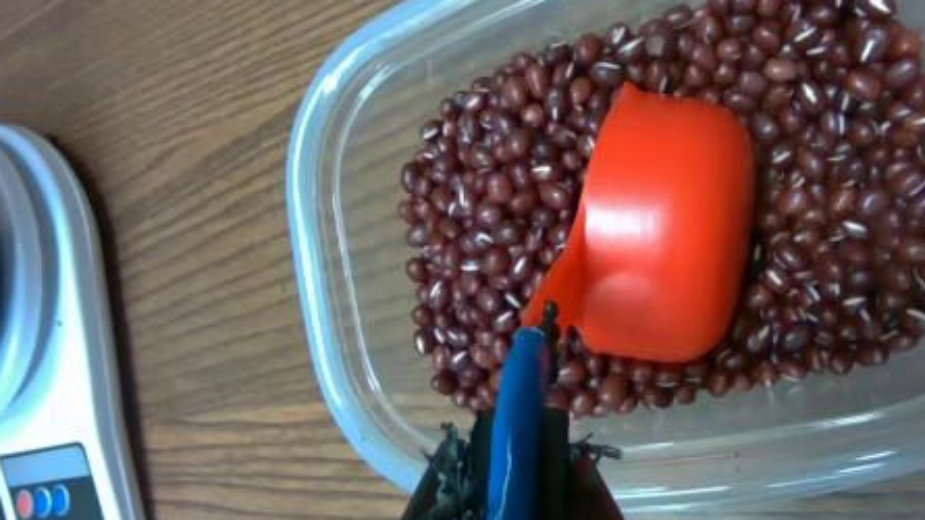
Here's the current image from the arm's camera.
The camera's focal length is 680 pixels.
Question: Please check if the scoop's width goes beyond 2 centimetres. (Y/N)
Answer: Y.

Question: From this vantage point, how far off is the white scale? A rough figure will do. Don't use digits.
Answer: Thirty-one centimetres.

Question: The scoop — how long is it? A rough figure will do. Don't use digits.
Answer: Six centimetres.

